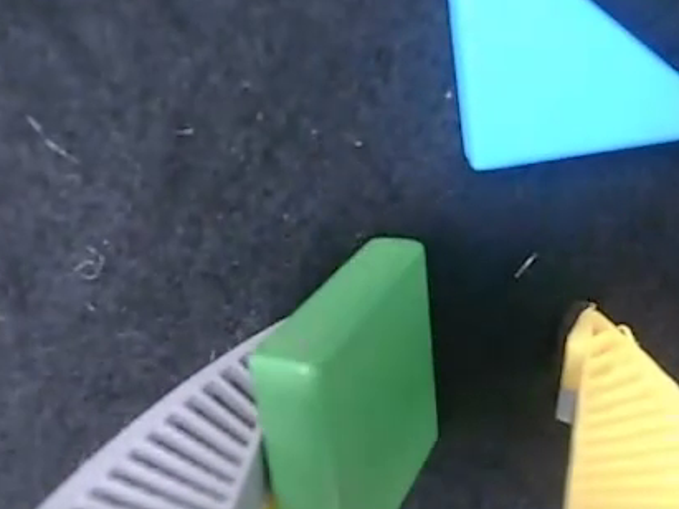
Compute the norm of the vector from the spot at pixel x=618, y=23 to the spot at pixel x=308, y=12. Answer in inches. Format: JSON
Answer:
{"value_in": 1.6}
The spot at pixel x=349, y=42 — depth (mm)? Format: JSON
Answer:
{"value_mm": 97}
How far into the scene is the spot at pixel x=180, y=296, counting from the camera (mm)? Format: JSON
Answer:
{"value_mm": 113}
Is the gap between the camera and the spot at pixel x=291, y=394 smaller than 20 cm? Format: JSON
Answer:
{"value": true}
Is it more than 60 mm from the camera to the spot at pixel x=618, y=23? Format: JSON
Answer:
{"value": true}
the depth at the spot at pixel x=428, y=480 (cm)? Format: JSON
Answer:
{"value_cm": 12.8}
